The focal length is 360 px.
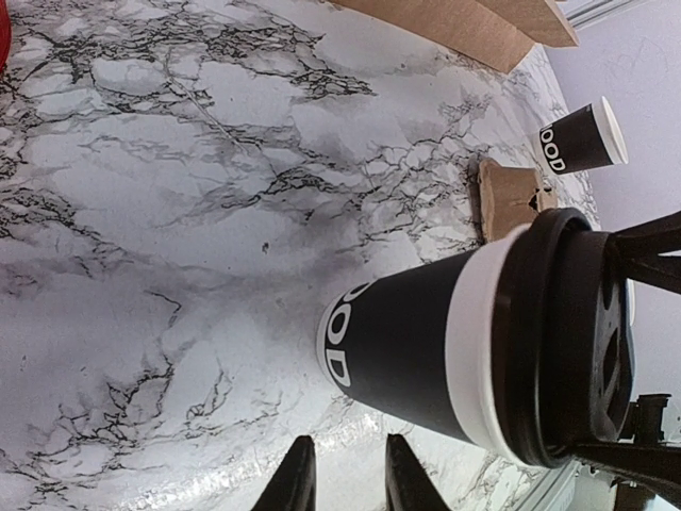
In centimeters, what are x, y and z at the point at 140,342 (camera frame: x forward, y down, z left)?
(13.2, 3.4, 8.7)

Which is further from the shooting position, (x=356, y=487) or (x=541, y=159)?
(x=541, y=159)

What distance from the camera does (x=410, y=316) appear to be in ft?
0.397

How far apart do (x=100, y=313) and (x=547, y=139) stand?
46.9 centimetres

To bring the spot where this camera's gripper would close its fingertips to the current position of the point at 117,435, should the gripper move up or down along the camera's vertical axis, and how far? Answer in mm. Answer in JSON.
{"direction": "down", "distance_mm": 20}

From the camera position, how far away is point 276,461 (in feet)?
0.516

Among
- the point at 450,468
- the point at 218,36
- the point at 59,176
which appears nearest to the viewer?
the point at 59,176

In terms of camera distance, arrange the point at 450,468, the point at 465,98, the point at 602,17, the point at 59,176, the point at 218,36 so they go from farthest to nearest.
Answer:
the point at 602,17 → the point at 465,98 → the point at 450,468 → the point at 218,36 → the point at 59,176

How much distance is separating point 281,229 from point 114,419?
12.1 cm

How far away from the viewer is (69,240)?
0.391ft

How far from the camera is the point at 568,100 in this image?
0.632 meters

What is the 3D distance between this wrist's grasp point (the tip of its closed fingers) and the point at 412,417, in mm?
44

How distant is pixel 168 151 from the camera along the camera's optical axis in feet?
0.493

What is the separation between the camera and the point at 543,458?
81 mm

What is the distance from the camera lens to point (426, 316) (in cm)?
11.3

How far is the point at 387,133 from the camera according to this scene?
239mm

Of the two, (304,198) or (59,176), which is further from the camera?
(304,198)

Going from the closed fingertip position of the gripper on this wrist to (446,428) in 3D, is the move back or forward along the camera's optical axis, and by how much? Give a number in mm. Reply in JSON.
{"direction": "forward", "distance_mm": 20}

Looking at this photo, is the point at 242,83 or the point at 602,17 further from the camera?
the point at 602,17

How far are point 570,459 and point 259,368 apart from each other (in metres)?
0.136

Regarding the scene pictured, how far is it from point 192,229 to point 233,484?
0.401 ft

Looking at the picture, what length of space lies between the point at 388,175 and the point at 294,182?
72mm

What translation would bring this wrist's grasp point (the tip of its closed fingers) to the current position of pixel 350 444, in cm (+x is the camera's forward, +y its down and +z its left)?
(9.1, 4.9, -0.1)

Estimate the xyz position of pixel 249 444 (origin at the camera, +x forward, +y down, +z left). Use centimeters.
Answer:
(15.2, 8.6, 4.6)

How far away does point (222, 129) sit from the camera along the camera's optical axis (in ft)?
0.553

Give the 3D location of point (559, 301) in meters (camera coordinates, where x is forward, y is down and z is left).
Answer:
(0.080, 0.010, -0.054)

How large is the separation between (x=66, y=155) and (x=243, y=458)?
0.161 m
